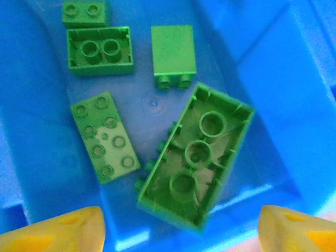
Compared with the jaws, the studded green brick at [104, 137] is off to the left.
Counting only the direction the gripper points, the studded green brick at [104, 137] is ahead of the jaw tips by 93 mm.
